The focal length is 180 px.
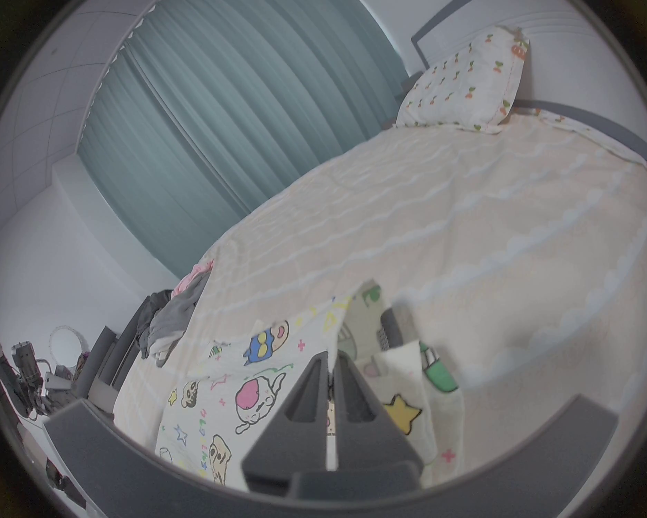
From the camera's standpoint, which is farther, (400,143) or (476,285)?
(400,143)

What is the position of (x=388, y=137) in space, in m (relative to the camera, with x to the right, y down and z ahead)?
(0.289, -0.540, 0.681)

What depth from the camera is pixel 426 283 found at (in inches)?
5.66

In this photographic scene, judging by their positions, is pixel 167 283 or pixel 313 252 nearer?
pixel 313 252

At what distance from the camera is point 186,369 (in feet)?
0.846

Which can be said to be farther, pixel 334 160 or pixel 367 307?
pixel 334 160

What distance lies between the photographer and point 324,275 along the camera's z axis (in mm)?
234

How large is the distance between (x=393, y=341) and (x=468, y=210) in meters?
0.165

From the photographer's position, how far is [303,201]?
0.604 meters

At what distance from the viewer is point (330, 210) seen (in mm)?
391

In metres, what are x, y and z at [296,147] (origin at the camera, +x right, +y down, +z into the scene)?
(-0.206, -0.847, 1.233)

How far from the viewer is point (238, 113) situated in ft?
3.448

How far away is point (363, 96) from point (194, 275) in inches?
60.32

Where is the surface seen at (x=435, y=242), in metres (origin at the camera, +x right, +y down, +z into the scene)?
(0.115, -0.017, 0.165)

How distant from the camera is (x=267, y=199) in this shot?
4.894ft

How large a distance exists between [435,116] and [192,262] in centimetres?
258.1

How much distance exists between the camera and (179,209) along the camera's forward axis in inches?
60.02

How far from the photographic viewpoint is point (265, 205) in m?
1.058

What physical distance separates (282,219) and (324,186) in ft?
0.596

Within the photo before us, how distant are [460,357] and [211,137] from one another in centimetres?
179.8

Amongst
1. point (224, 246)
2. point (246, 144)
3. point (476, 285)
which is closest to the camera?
point (476, 285)

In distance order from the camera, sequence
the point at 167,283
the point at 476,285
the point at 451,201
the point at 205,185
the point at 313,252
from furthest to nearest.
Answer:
the point at 167,283 > the point at 205,185 > the point at 313,252 > the point at 451,201 > the point at 476,285

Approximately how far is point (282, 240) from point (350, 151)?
0.777 metres
